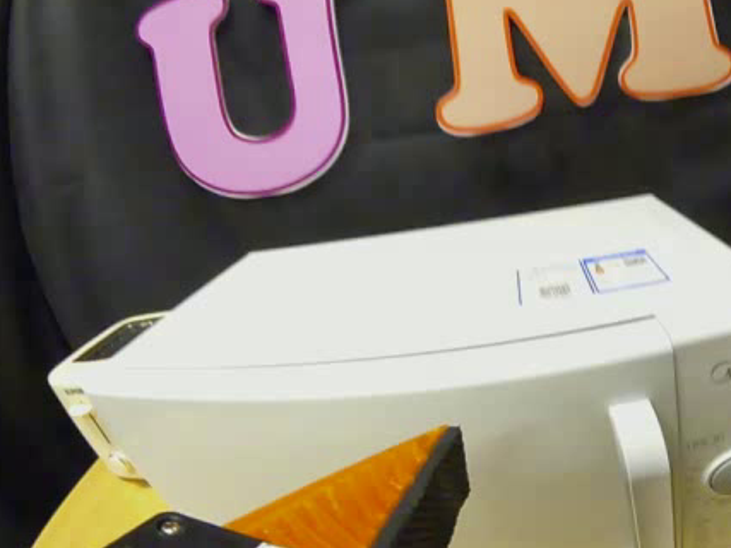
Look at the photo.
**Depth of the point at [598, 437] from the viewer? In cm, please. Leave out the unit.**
22.2

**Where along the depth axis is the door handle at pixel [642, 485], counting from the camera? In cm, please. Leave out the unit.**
20.5

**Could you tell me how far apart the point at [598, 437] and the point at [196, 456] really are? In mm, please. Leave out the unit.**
212

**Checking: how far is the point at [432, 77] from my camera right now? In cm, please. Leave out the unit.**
54.5

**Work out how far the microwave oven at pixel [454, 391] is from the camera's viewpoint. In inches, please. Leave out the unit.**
8.9

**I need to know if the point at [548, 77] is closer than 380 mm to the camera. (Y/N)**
N

